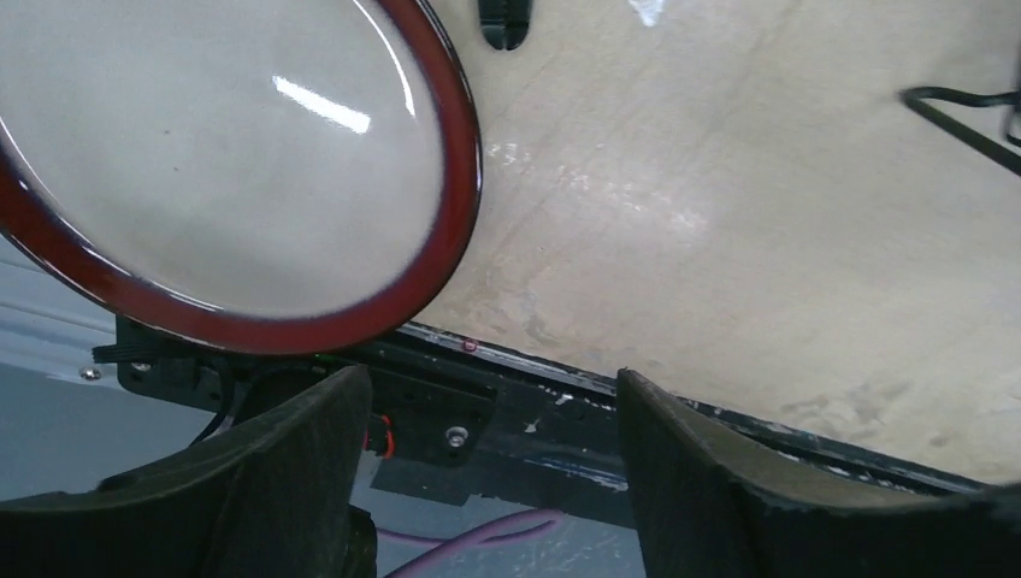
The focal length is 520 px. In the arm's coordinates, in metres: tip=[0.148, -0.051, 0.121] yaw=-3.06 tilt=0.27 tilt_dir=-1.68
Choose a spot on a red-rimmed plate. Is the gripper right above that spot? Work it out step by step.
Red-rimmed plate: at (242, 167)
Spot straight below the gripper: (488, 215)
Error right in the picture ≈ -0.100 m
Error up in the picture ≈ 0.027 m
Picture right, in the arm's axes = (cos(yaw), sin(yaw)) = (cos(-3.06), sin(-3.06)) = (-0.997, -0.082)
Picture up, in the arm's axes = (-sin(yaw), cos(yaw)) = (0.082, -0.997)
Move = error right * picture right + error up * picture up = -0.100 * (-0.997, -0.082) + 0.027 * (0.082, -0.997) = (0.102, -0.019) m
New position = tip + move = (0.148, -0.051) + (0.102, -0.019) = (0.250, -0.070) m
Length of the move = sqrt(0.102^2 + (-0.019)^2) = 0.104 m
Lined up (within 0.02 m)? 0.104 >= 0.02, so no
